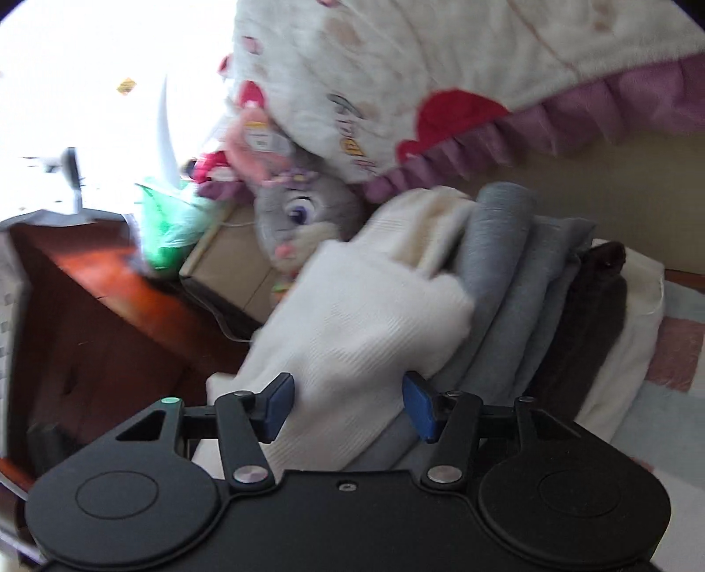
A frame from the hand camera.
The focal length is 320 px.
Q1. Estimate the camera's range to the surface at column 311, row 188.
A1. 55.2 centimetres

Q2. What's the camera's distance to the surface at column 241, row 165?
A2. 58.0 centimetres

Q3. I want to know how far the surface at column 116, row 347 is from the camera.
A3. 44.9 centimetres

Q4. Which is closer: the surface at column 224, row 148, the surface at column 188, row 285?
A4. The surface at column 224, row 148

